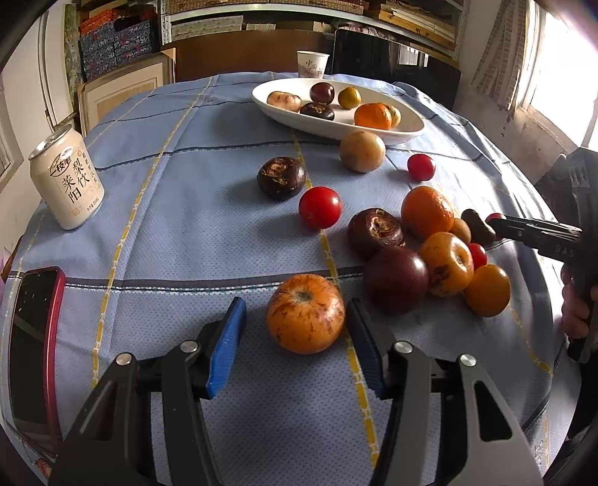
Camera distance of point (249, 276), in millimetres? Close to 140 mm.
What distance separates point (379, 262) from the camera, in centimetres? The depth is 12.0 cm.
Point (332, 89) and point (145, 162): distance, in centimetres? Just about 28.9 cm.
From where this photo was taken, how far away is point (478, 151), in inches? 11.7 in from the camera.
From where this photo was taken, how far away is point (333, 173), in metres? Its depth is about 0.211 m.
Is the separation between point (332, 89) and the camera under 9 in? no
